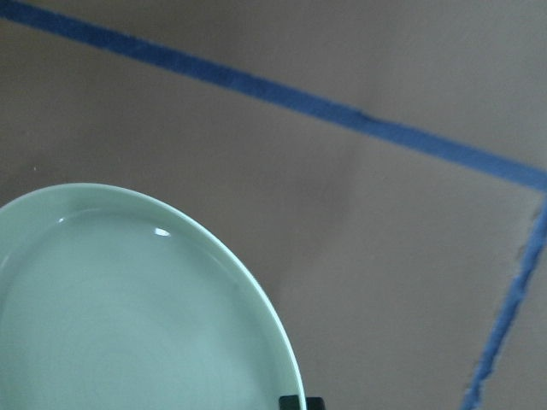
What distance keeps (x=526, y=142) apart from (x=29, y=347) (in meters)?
0.26

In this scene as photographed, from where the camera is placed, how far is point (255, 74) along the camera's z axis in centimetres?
19.8

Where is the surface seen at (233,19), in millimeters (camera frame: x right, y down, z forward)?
(-20, -93, 195)

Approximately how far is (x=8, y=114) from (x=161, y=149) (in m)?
0.08

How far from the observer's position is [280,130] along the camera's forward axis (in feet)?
0.65

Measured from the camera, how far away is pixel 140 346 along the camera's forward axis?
0.19m

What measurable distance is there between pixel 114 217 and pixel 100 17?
0.10 m

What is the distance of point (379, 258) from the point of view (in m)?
0.20

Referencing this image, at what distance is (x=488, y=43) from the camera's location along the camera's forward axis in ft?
0.64

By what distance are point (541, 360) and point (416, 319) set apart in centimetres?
6.7

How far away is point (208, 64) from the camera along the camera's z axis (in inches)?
7.82

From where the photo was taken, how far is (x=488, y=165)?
197mm

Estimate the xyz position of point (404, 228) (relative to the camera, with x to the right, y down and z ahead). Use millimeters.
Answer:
(66, 11, 199)

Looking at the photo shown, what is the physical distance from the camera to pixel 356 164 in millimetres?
198

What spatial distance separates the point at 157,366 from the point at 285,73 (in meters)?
0.15

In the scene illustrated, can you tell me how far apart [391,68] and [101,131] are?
0.485 ft

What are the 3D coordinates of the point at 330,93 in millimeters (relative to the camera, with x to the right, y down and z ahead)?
(28, -57, 197)

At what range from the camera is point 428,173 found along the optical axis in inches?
7.77
